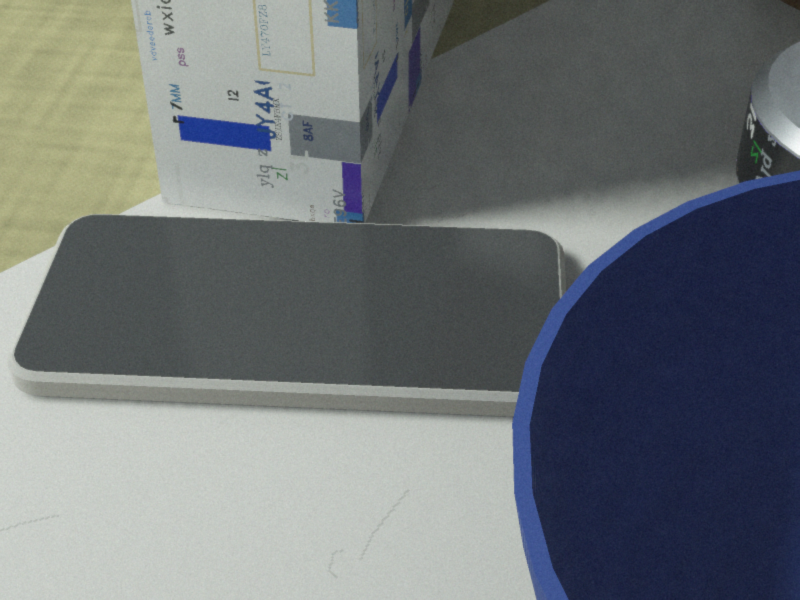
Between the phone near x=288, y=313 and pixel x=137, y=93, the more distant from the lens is pixel x=137, y=93.
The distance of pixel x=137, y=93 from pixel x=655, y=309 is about 8.9 inches.
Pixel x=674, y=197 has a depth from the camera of 15.0 inches.
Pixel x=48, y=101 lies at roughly 16.7 inches from the camera.
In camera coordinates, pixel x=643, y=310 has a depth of 10.5 inches.
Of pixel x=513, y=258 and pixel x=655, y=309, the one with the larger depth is pixel x=513, y=258.
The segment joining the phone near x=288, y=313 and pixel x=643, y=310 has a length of 4.0 inches.
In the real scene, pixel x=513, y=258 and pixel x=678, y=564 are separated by 4.3 inches, point to point.
